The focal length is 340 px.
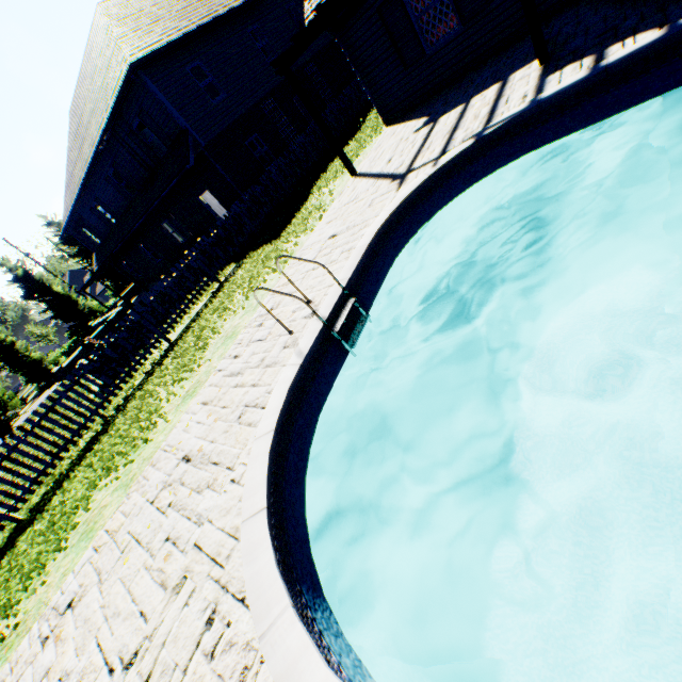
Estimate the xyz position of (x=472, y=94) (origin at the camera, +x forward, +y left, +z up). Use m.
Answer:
(7.79, -3.00, 5.63)

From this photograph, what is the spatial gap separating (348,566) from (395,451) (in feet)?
7.61

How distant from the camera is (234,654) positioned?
96.8 inches

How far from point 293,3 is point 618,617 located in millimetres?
28051

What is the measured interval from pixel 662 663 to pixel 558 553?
3.24ft

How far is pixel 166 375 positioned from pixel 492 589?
7.74 metres

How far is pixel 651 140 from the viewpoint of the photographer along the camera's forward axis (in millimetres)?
5102

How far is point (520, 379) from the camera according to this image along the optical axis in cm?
530

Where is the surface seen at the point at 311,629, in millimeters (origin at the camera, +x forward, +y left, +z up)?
(2463, 212, -2082)

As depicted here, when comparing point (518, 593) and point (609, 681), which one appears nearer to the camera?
point (609, 681)

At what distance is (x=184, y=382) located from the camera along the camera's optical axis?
725 centimetres

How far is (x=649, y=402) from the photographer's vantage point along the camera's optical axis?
409cm

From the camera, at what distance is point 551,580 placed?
3600 mm

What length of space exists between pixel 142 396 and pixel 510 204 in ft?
30.2

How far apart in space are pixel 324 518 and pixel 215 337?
17.4 ft

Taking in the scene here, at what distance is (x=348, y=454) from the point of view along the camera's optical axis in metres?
4.98

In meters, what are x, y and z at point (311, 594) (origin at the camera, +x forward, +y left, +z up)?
(2.89, 0.25, -2.14)

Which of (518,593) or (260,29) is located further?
(260,29)

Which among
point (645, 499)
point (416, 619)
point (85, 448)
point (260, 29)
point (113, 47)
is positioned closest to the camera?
point (645, 499)

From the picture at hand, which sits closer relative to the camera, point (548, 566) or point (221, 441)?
point (548, 566)

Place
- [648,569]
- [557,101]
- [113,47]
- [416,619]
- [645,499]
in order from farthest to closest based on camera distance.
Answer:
[113,47] > [557,101] > [416,619] > [645,499] > [648,569]

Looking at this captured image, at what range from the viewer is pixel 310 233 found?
8750mm

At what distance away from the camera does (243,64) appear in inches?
667
